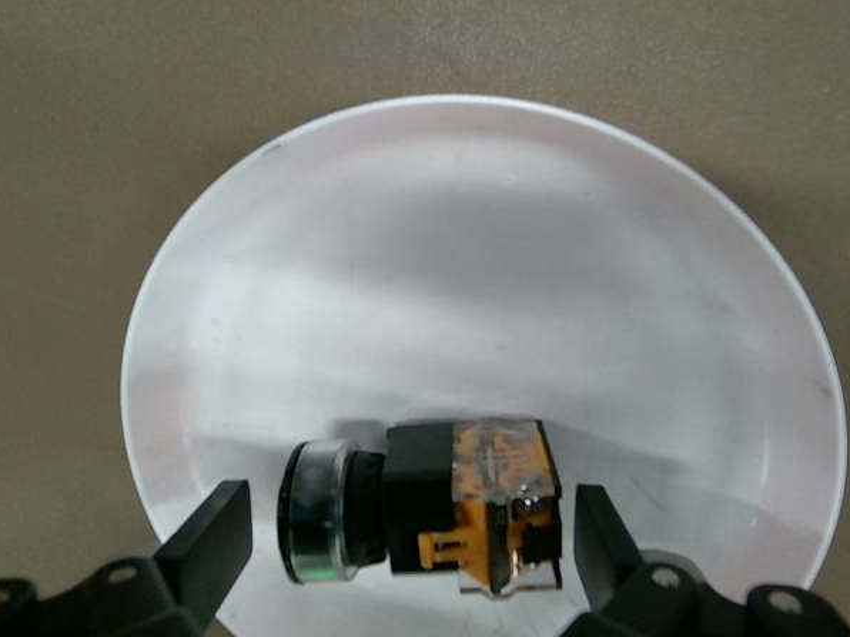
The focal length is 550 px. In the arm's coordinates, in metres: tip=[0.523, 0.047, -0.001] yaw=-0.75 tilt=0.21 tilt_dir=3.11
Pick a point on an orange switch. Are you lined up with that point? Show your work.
Orange switch: pixel (435, 510)
Going straight down, the gripper lands at: (417, 498)
Error right in the image ~ 0.011 m
Error up in the image ~ 0.020 m (as if seen from straight overhead; perspective puts the point's pixel below the landing spot)
Image right, in the arm's axes = (cos(yaw), sin(yaw)) = (cos(-0.75), sin(-0.75)) = (0.732, -0.682)
Image up, in the arm's axes = (-sin(yaw), cos(yaw)) = (0.682, 0.732)
Move = error right * image right + error up * image up = 0.011 * (0.732, -0.682) + 0.020 * (0.682, 0.732) = (0.022, 0.007) m
New position = tip + move = (0.523, 0.047) + (0.022, 0.007) = (0.545, 0.054) m
Distance to move = sqrt(0.022**2 + 0.007**2) = 0.023 m
Lined up (within 0.02 m)? 0.023 >= 0.02, so no
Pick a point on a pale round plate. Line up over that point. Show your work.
Pale round plate: pixel (465, 267)
Going straight down, the gripper lands at: (417, 498)
Error right in the image ~ 0.014 m
Error up in the image ~ 0.070 m
Image right, in the arm's axes = (cos(yaw), sin(yaw)) = (cos(-0.75), sin(-0.75)) = (0.732, -0.682)
Image up, in the arm's axes = (-sin(yaw), cos(yaw)) = (0.682, 0.732)
Move = error right * image right + error up * image up = 0.014 * (0.732, -0.682) + 0.070 * (0.682, 0.732) = (0.058, 0.042) m
New position = tip + move = (0.523, 0.047) + (0.058, 0.042) = (0.581, 0.089) m
Distance to move = sqrt(0.058**2 + 0.042**2) = 0.072 m
Lined up to begin with (within 0.02 m)? 0.072 >= 0.02, so no
